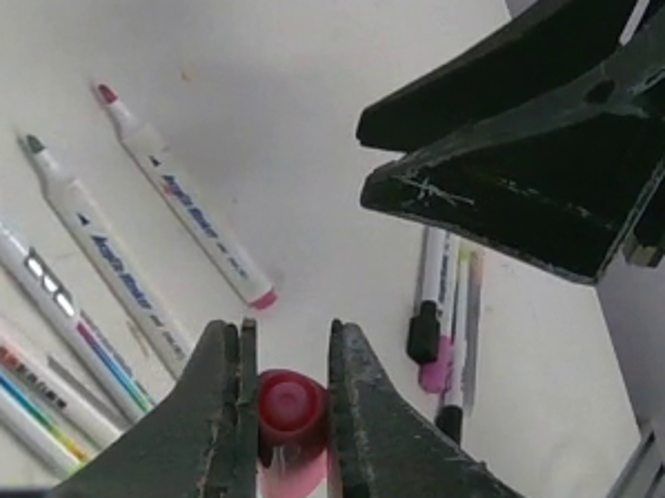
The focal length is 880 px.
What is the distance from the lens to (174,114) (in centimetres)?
35.4

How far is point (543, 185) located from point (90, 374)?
0.160 meters

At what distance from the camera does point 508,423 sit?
53.3 cm

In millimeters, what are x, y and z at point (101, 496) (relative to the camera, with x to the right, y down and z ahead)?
(-20, 21, 75)

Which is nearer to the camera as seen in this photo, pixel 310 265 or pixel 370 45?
pixel 310 265

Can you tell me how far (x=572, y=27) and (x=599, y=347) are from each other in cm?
44.9

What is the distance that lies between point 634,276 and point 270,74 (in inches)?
17.54

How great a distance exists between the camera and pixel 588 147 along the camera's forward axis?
0.259 m

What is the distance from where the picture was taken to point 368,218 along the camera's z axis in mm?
457

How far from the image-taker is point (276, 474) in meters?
0.131

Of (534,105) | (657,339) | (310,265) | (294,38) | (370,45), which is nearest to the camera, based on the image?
(534,105)

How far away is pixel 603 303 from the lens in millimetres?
759

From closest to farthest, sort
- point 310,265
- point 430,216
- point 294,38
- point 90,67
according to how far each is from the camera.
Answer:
1. point 430,216
2. point 90,67
3. point 310,265
4. point 294,38

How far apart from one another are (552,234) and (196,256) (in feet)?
0.464

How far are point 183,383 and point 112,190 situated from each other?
219 mm

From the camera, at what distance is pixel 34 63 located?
0.987ft

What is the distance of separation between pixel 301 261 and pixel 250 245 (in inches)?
1.34

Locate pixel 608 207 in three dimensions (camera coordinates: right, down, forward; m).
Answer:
(0.084, -0.013, 0.269)

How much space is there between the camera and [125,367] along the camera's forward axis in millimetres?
292

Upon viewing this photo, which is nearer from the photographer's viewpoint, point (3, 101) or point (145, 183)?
point (3, 101)

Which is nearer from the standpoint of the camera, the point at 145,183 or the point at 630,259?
the point at 630,259

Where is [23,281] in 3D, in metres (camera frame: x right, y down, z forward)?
(-0.098, 0.010, 0.272)

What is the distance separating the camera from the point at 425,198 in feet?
0.909
